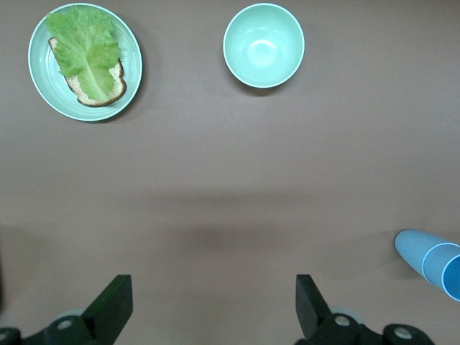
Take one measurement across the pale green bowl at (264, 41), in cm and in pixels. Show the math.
Actual span ≈ 13.9 cm
Edges: (223, 45), (304, 45)
Apparent span = 304 - 223 = 81 px
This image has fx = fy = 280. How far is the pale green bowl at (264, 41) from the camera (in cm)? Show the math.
Distance from the camera = focal length · actual span / apparent span = 280 · 13.9 / 81 = 48.0 cm
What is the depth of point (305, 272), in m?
0.578
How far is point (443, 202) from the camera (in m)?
0.559
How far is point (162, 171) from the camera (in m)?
0.546
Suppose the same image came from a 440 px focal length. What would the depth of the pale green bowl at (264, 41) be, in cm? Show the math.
Distance from the camera = focal length · actual span / apparent span = 440 · 13.9 / 81 = 75.5 cm
